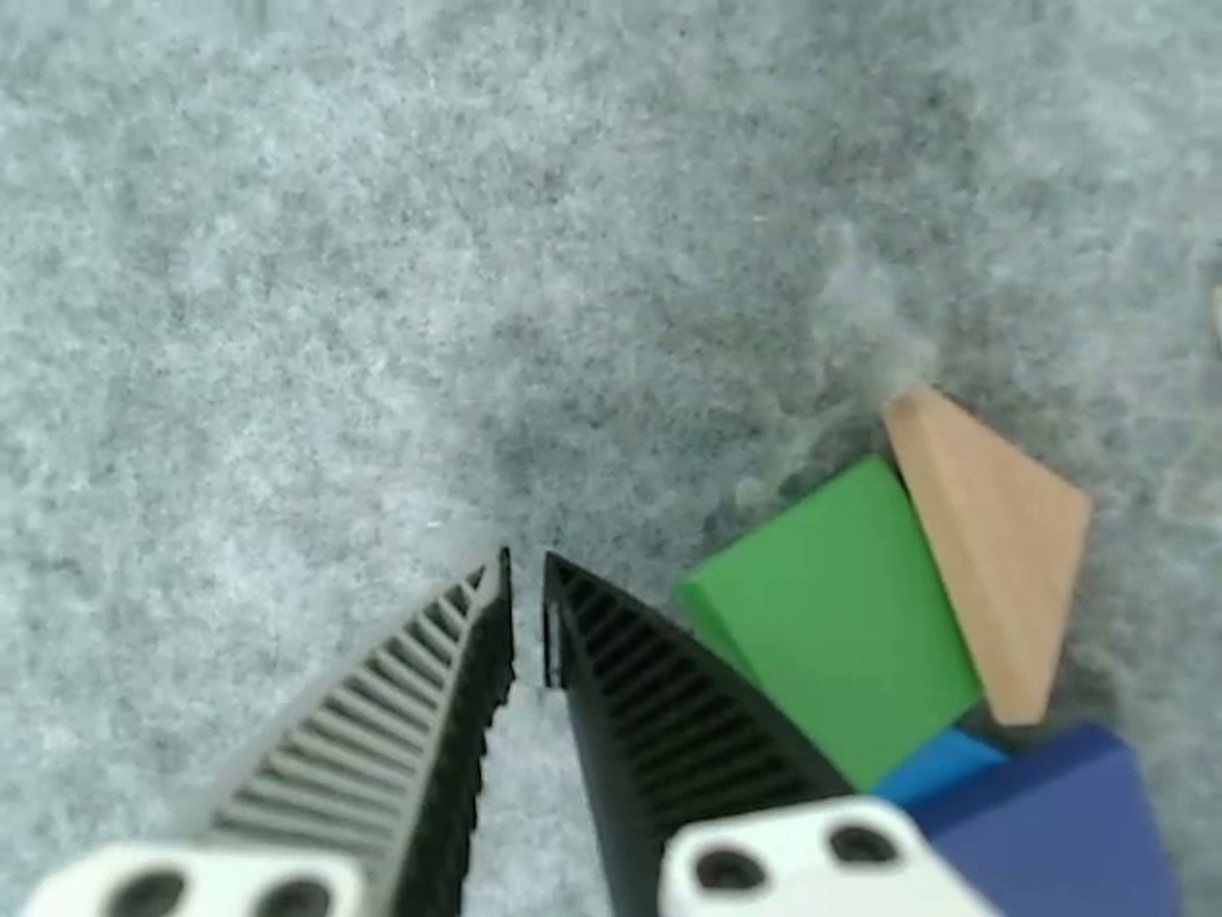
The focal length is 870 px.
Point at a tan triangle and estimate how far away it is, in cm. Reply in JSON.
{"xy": [986, 537], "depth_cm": 10.9}
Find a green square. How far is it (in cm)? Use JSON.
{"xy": [831, 621], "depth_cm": 11.1}
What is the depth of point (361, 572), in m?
0.13
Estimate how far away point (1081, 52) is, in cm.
11.8
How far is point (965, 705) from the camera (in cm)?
11.1
